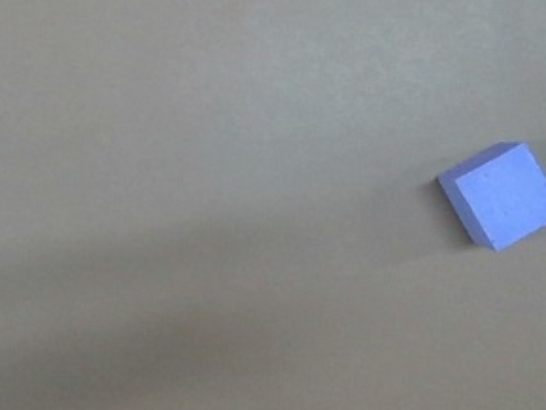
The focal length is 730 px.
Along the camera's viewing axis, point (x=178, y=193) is 59.6 cm out.
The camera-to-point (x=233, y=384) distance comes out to 61.2 cm.
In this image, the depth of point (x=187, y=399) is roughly 61.3 cm.
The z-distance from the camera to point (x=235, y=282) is 60.3 cm.
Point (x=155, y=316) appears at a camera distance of 60.6 cm.
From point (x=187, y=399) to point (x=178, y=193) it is 17.2 cm.
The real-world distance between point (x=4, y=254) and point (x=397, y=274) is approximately 32.5 cm.
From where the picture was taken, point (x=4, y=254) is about 60.1 cm away.
